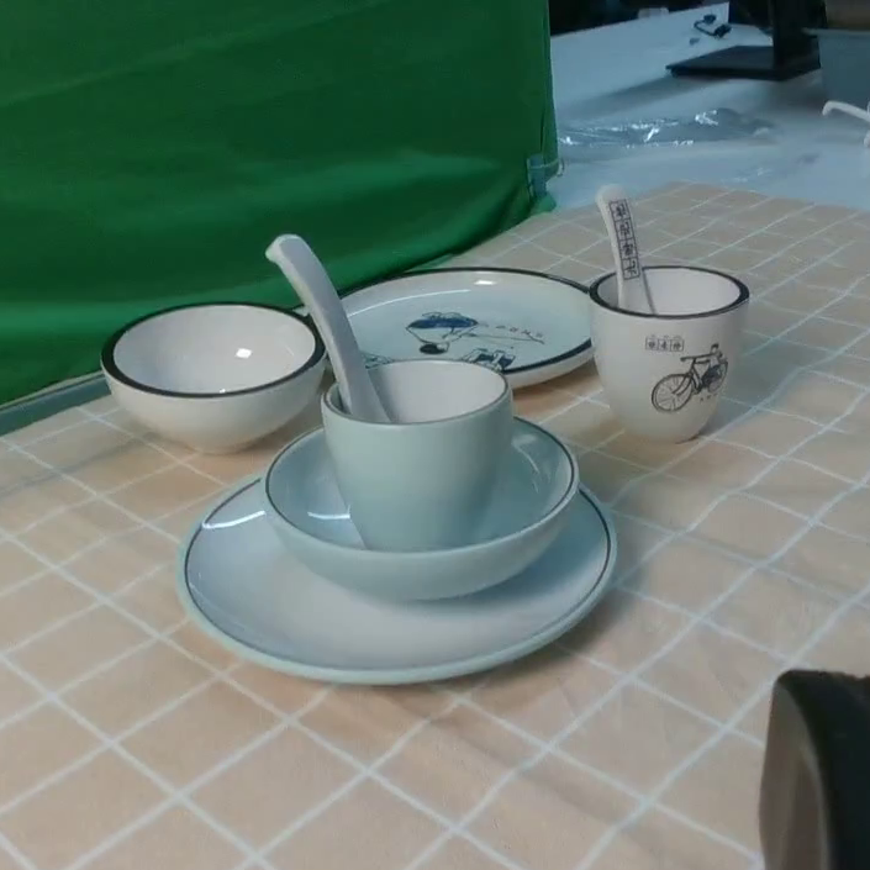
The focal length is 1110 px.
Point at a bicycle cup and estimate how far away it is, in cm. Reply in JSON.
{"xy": [670, 349], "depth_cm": 52.9}
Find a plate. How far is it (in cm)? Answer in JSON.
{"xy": [325, 633], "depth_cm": 42.6}
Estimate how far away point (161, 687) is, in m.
0.414
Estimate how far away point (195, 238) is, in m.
0.719
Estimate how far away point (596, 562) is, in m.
0.447
